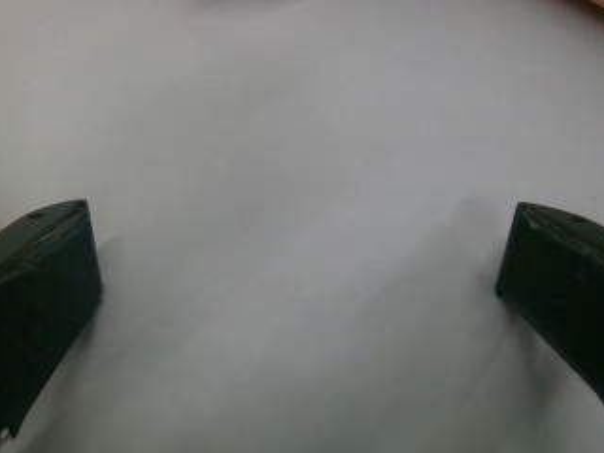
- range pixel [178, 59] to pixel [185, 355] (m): 0.085
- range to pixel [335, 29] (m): 0.130
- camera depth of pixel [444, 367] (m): 0.093
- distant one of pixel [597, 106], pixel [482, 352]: pixel [597, 106]
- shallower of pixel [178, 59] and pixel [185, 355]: pixel [185, 355]
